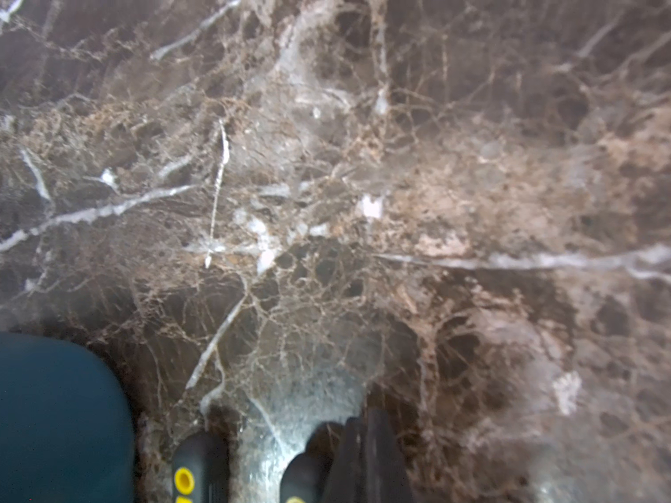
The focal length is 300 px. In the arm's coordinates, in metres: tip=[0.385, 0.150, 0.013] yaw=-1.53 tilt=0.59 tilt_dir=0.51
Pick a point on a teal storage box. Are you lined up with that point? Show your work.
Teal storage box: at (29, 435)
Going straight down, the gripper lands at: (363, 426)
Gap right in the picture ≈ -0.091 m
Gap up in the picture ≈ 0.003 m
Picture right, in the arm's axes = (cos(yaw), sin(yaw)) = (cos(-1.53), sin(-1.53)) = (0.041, -0.999)
Picture up, in the arm's axes = (-sin(yaw), cos(yaw)) = (0.999, 0.041)
Move = gap right × picture right + gap up × picture up = -0.091 × (0.041, -0.999) + 0.003 × (0.999, 0.041) = (-0.001, 0.091) m
Target = tip + move = (0.385, 0.150) + (-0.001, 0.091) = (0.384, 0.241) m
Distance to move = √((-0.001)² + 0.091²) = 0.091 m
Lined up (within 0.02 m)? 0.091 ≥ 0.02, so no
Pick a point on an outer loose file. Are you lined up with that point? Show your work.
Outer loose file: at (299, 494)
Going straight down, the gripper lands at: (363, 426)
Gap right in the picture ≈ -0.017 m
Gap up in the picture ≈ -0.014 m
Picture right, in the arm's axes = (cos(yaw), sin(yaw)) = (cos(-1.53), sin(-1.53)) = (0.041, -0.999)
Picture up, in the arm's axes = (-sin(yaw), cos(yaw)) = (0.999, 0.041)
Move = gap right × picture right + gap up × picture up = -0.017 × (0.041, -0.999) + (-0.014) × (0.999, 0.041) = (-0.015, 0.016) m
Target = tip + move = (0.385, 0.150) + (-0.015, 0.016) = (0.370, 0.166) m
Distance to move = √((-0.015)² + 0.016²) = 0.022 m
Lined up (within 0.02 m)? 0.022 ≥ 0.02, so no
